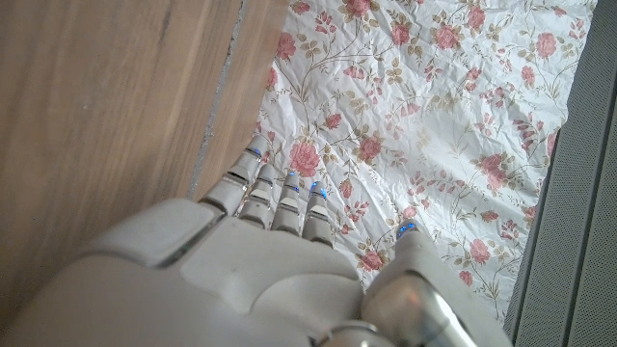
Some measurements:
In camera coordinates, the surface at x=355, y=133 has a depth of 567 millimeters.
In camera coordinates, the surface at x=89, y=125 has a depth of 121 millimeters.
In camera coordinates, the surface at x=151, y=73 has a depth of 157 millimeters.
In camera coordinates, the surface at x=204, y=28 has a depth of 206 millimeters.
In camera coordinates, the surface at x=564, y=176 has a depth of 1140 millimeters.
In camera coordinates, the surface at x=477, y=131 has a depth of 589 millimeters.
